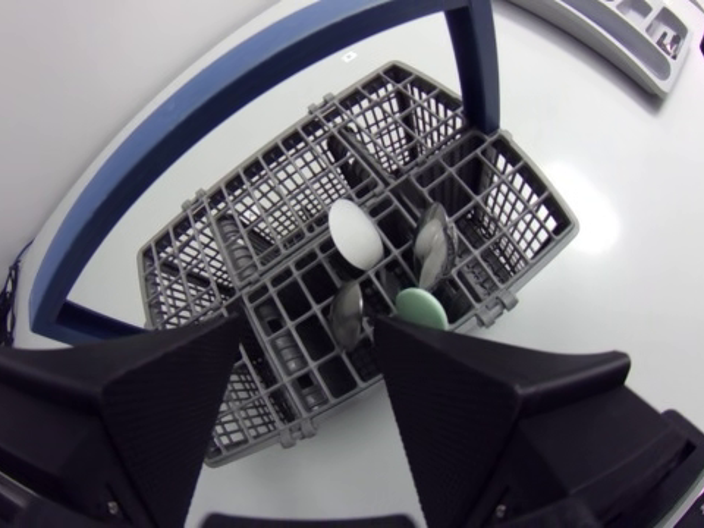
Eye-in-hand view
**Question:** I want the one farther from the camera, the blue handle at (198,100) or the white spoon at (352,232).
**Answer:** Probably the white spoon.

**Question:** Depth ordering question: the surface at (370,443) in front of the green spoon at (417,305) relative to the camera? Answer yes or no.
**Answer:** No

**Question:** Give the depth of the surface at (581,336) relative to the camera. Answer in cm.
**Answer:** About 21 centimetres from the camera.

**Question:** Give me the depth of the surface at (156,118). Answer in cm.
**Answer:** It's roughly 7 centimetres from the lens.

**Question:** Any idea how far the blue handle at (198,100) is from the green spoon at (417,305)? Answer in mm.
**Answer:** 96 millimetres

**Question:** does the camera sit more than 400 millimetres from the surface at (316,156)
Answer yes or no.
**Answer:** No

